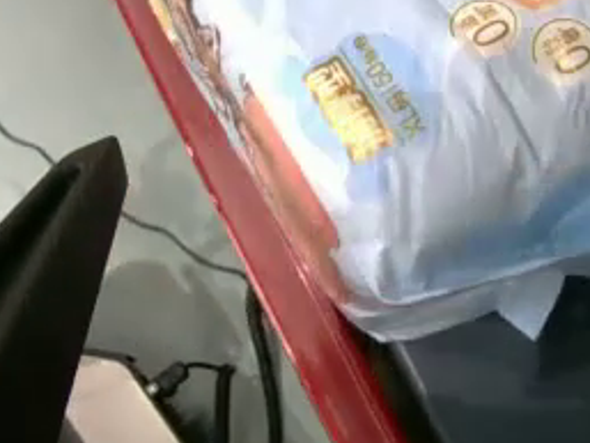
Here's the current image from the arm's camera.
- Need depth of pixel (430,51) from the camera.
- 11.3 centimetres.
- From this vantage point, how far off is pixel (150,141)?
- 115.7 centimetres.
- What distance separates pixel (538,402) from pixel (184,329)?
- 91.9 centimetres.
